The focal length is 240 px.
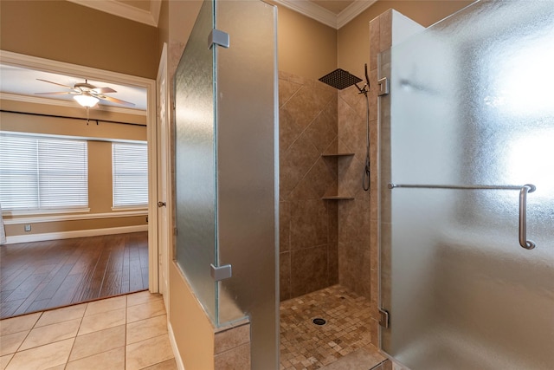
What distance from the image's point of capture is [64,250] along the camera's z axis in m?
4.22

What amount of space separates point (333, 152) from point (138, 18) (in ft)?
8.02

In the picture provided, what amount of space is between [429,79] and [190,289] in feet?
5.79

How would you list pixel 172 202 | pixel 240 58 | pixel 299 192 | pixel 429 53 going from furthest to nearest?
pixel 299 192 → pixel 172 202 → pixel 429 53 → pixel 240 58

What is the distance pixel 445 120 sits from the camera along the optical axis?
4.28 ft

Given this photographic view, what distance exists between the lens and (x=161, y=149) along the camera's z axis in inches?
98.0

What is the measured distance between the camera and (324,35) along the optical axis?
2617mm

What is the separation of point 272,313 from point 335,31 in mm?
2851

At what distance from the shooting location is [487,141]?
1.15m

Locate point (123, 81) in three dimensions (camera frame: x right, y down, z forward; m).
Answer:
(-1.55, -1.05, 2.47)

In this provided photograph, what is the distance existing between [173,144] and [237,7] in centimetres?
114

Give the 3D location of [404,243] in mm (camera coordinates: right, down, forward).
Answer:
(763, 347, 1460)

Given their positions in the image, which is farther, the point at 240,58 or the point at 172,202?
the point at 172,202

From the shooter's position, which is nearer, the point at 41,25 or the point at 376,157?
the point at 376,157

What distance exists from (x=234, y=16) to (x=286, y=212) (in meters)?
1.64

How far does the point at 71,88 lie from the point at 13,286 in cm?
266

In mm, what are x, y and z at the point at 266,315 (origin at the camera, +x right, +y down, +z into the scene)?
(-47, 563, 1053)

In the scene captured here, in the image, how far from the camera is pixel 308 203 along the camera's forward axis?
2.43 m

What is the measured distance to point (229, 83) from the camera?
3.21 ft

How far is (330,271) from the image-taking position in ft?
8.39

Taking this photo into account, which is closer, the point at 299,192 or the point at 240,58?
the point at 240,58

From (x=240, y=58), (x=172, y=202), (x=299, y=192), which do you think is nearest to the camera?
(x=240, y=58)

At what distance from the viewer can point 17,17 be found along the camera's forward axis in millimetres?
2039
